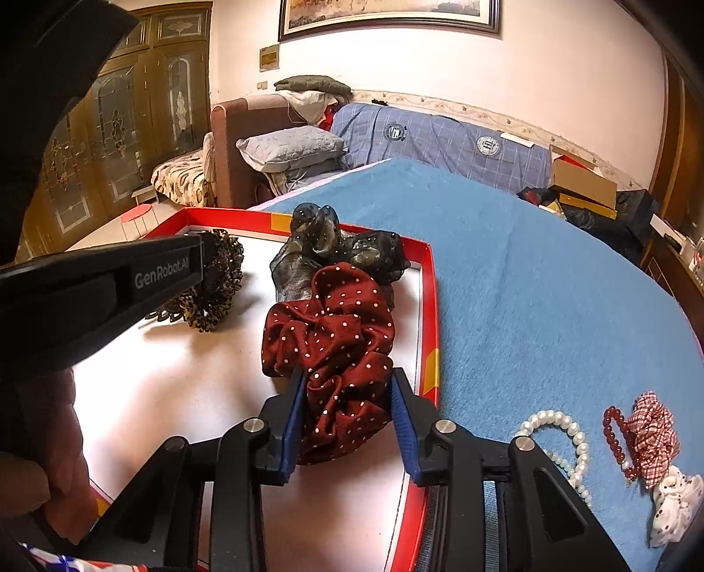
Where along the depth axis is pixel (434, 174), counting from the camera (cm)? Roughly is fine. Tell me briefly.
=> The scene depth at pixel (434, 174) is 50 centimeters.
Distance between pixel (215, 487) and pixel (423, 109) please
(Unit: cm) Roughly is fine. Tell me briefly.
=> The straight-line distance between pixel (215, 487) and pixel (423, 109) is 205 centimeters.
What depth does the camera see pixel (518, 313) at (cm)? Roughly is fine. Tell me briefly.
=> Pixel (518, 313) sits 21 centimeters from the camera.
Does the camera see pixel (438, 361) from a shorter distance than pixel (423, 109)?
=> yep
